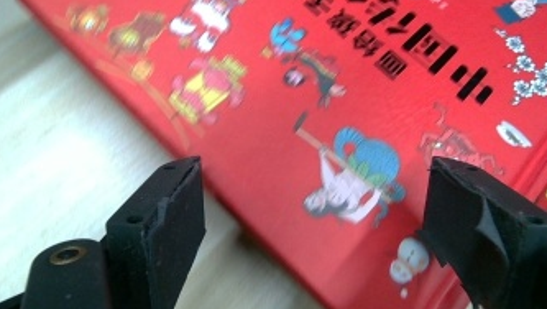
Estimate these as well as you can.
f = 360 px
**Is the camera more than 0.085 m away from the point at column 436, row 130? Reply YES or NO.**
YES

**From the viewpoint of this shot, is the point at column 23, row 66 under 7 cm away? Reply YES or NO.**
NO

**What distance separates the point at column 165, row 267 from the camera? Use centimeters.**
approximately 7.0 cm

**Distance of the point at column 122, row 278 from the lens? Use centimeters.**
approximately 6.5 cm

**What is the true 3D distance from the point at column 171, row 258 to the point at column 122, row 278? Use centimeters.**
approximately 1.1 cm

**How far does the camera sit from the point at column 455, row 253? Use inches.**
approximately 3.1 in

